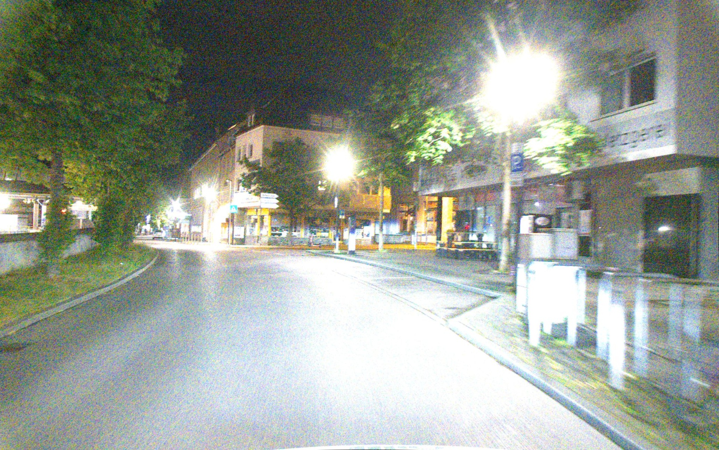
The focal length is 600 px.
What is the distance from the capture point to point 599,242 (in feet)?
66.4

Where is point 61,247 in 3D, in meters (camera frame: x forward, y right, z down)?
(14.17, -7.12, 0.58)

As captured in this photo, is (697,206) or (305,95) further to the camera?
(305,95)

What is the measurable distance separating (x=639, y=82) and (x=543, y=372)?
58.6ft

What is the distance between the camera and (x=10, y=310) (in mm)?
9550

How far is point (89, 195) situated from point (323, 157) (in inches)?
975

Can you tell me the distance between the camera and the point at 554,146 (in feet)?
49.3

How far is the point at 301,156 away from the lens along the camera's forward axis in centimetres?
4990

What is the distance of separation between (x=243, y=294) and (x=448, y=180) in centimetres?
1934

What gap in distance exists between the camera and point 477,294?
13400 millimetres

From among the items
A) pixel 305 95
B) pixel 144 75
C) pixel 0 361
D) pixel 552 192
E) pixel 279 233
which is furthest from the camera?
pixel 305 95

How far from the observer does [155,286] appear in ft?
49.5

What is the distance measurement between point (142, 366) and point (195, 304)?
16.9ft

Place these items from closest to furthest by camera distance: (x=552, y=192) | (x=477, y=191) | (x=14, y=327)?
(x=14, y=327) → (x=552, y=192) → (x=477, y=191)

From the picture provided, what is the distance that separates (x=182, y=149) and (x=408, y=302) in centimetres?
2057

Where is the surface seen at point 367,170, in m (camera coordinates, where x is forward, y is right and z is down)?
(31.99, 0.09, -2.56)

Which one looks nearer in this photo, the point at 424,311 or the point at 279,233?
the point at 424,311

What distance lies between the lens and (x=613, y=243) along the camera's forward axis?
1950 cm

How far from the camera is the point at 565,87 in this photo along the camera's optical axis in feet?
57.3

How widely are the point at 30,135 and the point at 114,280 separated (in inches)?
153

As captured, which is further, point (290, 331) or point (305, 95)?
point (305, 95)

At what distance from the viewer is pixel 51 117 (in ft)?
43.4

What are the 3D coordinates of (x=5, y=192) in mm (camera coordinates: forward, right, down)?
(42084, -25081, -1878)
